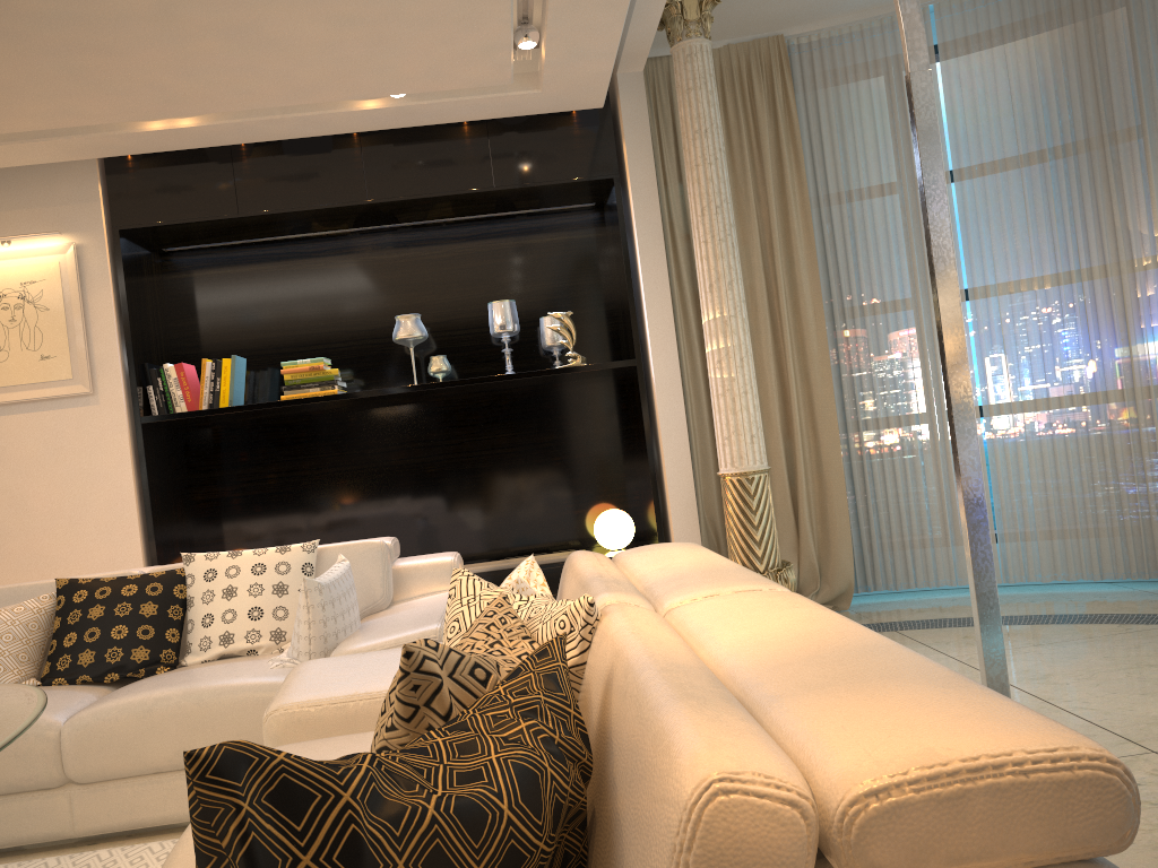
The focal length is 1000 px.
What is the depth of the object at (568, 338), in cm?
509.2
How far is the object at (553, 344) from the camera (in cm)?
533.5
